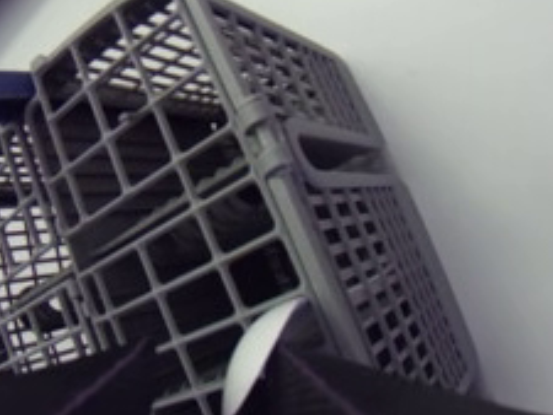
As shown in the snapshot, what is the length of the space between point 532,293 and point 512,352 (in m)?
0.026

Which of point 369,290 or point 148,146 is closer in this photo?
point 369,290

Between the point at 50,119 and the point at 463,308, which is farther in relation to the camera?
the point at 463,308

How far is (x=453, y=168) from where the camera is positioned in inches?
8.78

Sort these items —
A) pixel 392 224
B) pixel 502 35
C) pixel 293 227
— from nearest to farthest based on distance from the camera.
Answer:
1. pixel 293 227
2. pixel 392 224
3. pixel 502 35

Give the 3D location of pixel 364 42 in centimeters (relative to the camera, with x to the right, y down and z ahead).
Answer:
(4.0, -7.2, 23.7)

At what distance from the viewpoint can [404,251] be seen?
0.183m

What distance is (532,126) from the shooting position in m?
0.206

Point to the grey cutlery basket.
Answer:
(183,126)

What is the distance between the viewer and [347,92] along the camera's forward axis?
22.0 centimetres

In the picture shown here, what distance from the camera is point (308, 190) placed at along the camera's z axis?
139 millimetres

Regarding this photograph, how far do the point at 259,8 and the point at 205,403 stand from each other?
193 mm

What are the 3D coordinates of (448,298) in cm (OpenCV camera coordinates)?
(6.9, 3.6, 21.2)

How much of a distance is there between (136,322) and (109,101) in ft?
0.222

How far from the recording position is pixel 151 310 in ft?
0.498

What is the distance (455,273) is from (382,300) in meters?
0.087

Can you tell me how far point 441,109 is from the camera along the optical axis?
22.4cm

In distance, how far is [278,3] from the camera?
256mm
